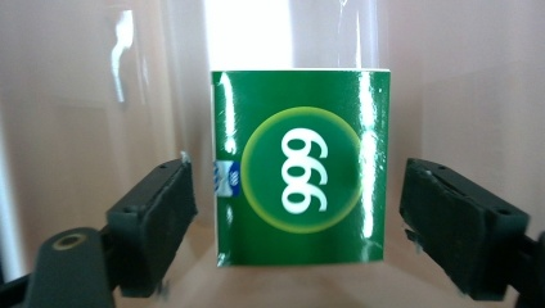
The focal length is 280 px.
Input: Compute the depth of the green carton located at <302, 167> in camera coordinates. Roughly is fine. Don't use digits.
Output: thirteen centimetres
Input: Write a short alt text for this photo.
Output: A glossy green box marked 999 sits in a pale bin between two black gripper fingers.
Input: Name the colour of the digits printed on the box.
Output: White
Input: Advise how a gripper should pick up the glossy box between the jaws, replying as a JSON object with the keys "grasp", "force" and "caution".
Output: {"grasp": "close the jaws on the left and right sides of the box", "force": "gentle but firm", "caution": "avoid crushing the box, and watch for slipping on its glossy surface"}
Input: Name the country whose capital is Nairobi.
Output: Kenya
